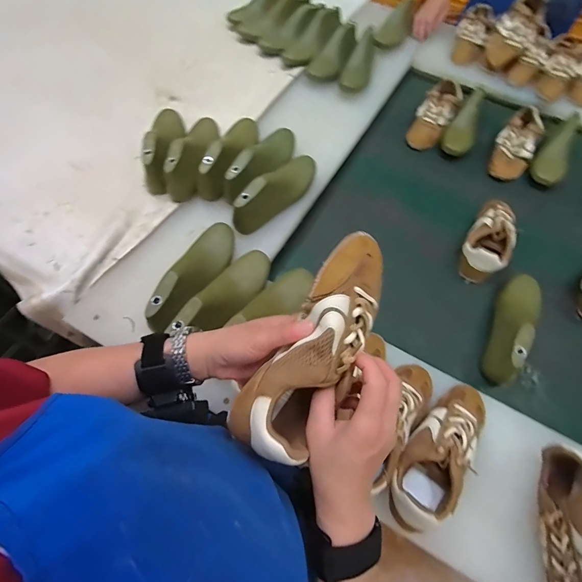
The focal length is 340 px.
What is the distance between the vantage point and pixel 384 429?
10.43 inches

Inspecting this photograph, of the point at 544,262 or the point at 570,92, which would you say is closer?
the point at 544,262

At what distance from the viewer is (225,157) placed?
26.29 inches

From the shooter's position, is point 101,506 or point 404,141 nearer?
point 101,506

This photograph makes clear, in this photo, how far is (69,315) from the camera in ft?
1.95

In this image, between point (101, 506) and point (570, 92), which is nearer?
point (101, 506)

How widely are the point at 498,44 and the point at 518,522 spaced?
3.718 ft

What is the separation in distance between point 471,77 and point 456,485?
40.16 inches

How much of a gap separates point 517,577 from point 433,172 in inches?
30.90

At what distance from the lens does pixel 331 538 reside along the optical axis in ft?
0.87

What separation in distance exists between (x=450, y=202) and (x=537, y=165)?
23.7 centimetres

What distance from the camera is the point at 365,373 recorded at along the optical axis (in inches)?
10.70

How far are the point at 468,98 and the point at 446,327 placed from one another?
24.92 inches

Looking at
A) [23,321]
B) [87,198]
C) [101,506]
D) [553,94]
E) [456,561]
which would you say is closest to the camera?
[101,506]

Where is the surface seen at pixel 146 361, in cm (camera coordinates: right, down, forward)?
(-13.6, 6.6, 32.2)

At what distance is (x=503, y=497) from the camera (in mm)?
525

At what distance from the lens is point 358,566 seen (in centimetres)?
26.2

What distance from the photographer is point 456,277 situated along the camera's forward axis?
69.4cm

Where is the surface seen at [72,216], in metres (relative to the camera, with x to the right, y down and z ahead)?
(-0.434, -0.148, 0.680)

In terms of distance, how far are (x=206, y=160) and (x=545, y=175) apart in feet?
2.58

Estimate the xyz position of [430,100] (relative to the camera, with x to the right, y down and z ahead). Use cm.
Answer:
(35.8, -49.0, 87.8)

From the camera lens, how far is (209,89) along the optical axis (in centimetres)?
87.1

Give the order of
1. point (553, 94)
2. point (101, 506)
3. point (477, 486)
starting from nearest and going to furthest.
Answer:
point (101, 506) < point (477, 486) < point (553, 94)
